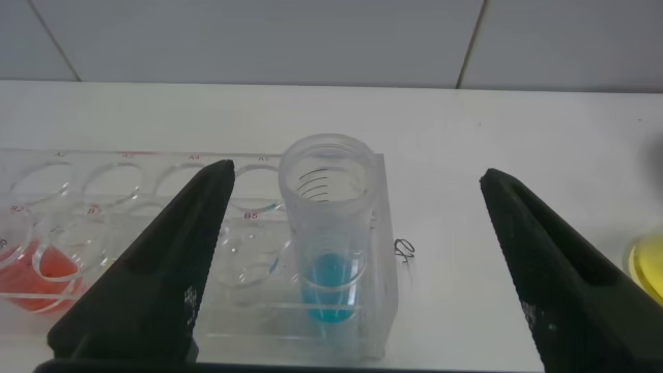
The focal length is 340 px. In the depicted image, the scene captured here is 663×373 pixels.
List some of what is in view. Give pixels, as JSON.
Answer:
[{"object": "clear many-holed tube rack", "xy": [310, 310]}, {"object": "blue tube", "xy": [330, 233]}]

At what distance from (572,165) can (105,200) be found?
330 millimetres

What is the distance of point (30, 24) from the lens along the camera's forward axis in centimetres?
31.2

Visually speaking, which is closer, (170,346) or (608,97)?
(170,346)

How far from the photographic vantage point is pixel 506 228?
10.2 centimetres

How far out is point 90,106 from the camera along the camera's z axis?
1.087 ft

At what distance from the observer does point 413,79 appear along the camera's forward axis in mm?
342

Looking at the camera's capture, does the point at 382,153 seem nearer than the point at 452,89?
Yes

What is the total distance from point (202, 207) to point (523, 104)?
0.34 m

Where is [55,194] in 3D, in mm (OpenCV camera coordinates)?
(-129, 2, 157)

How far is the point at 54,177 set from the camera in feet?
0.55

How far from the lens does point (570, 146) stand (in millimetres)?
291

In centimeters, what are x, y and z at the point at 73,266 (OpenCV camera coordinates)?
(-12.4, 3.7, 16.2)

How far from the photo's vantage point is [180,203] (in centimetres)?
9.4

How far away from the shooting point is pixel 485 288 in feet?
0.67

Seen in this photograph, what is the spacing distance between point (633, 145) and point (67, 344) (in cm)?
39.5
